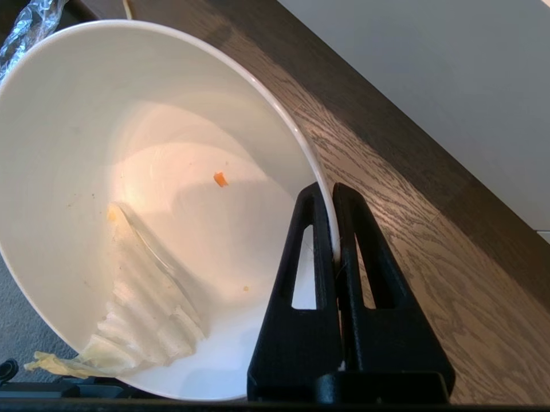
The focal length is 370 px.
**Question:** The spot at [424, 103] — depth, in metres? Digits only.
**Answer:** 0.470

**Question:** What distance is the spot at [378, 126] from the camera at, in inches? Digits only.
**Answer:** 25.6

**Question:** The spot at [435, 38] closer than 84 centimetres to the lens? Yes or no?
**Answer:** Yes.

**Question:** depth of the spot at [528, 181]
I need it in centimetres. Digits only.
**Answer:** 41.7

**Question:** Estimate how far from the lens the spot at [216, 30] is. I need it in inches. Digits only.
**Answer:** 27.3

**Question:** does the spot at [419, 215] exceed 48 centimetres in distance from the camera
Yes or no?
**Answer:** Yes.

